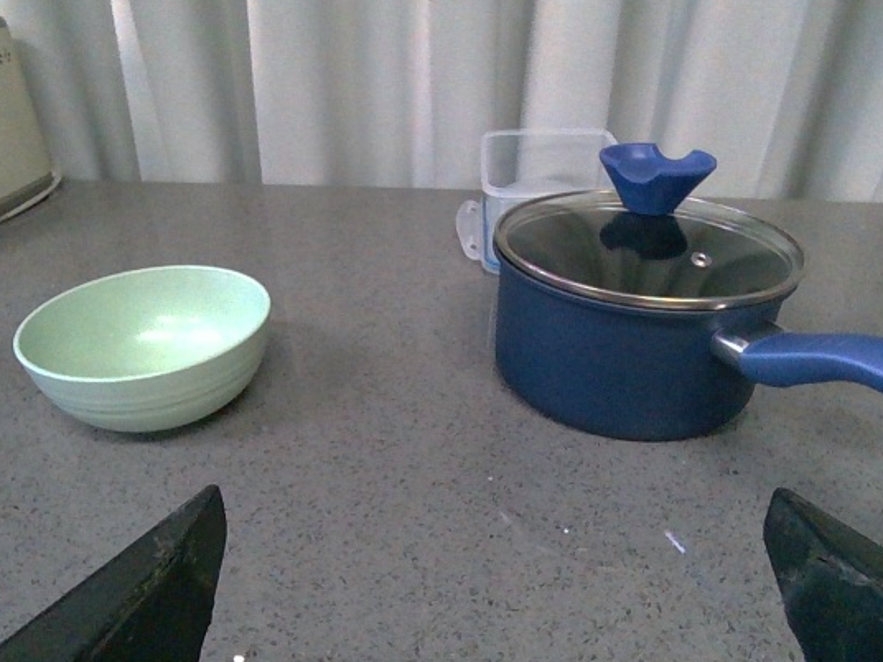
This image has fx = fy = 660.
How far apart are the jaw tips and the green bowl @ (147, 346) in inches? approximately 14.8 inches
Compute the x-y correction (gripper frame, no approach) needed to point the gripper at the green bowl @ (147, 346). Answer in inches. left: 7.6 inches / down: 5.4 inches
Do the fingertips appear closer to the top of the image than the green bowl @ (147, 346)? no
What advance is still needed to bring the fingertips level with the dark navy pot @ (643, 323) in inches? approximately 8.1 inches
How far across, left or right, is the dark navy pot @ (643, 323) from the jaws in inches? right: 3.7 inches
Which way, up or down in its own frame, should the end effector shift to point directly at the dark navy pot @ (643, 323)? down
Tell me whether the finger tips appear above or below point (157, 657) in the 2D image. above
